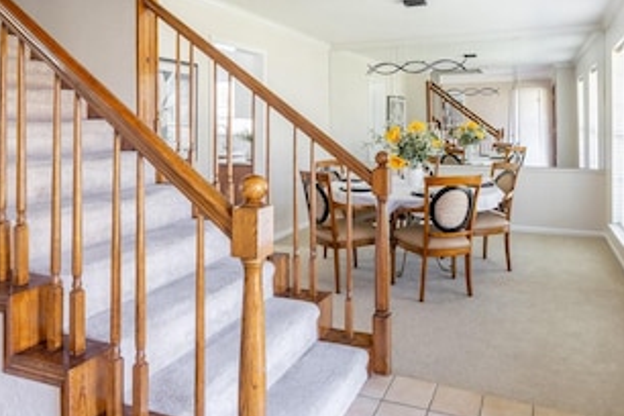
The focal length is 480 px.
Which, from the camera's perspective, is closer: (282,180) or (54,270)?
(54,270)

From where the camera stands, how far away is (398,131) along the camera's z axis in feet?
12.5

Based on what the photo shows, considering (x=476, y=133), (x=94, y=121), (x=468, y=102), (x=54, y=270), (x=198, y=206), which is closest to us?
(x=198, y=206)

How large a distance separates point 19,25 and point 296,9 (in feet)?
10.9

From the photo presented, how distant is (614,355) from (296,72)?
4445mm

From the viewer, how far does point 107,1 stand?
3.08 m

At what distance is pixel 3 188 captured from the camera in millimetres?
1856

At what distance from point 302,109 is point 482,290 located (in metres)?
3.16

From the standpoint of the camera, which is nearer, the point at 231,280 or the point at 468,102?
the point at 231,280

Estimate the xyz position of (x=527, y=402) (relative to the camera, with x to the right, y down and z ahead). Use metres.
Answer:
(1.00, 0.88, 2.10)

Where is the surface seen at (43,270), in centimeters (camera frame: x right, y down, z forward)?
(-95, 21, 203)

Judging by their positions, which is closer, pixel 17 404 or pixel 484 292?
pixel 17 404

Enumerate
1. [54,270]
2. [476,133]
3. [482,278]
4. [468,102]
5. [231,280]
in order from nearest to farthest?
[54,270] < [231,280] < [482,278] < [476,133] < [468,102]

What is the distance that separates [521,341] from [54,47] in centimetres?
262

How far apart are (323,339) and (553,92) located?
15.7 ft

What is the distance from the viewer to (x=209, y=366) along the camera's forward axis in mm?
1919

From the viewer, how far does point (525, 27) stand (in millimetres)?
4831

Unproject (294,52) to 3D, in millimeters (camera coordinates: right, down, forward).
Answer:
(-131, -1870, 5648)

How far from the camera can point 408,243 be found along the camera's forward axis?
351cm

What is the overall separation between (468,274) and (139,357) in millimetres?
2477

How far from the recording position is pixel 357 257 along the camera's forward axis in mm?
4554

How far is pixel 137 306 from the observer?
1.56 meters

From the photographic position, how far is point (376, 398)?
7.35 feet
